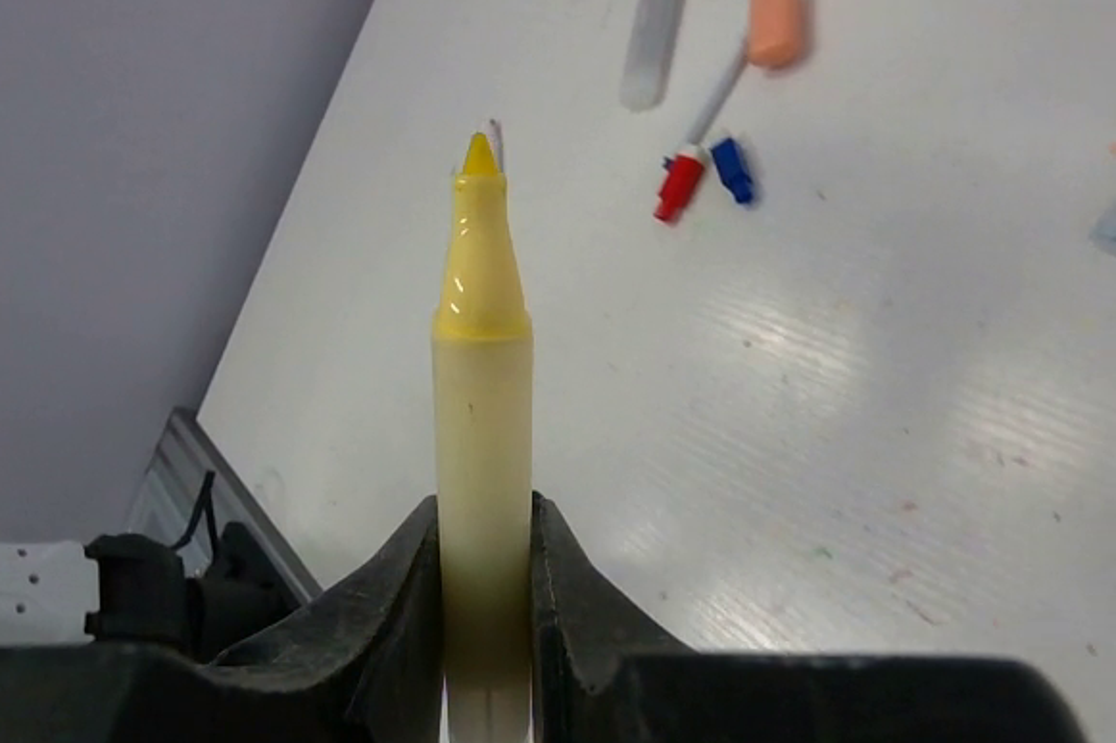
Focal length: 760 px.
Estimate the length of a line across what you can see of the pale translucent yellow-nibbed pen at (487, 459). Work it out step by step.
Physical span ≈ 1.4 cm
Edge pixels: (436, 459), (531, 459)
Span in pixels = 531 − 436 = 95 px
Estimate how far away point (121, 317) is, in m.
0.700
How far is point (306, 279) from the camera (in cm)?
65.1
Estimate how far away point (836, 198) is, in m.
0.343
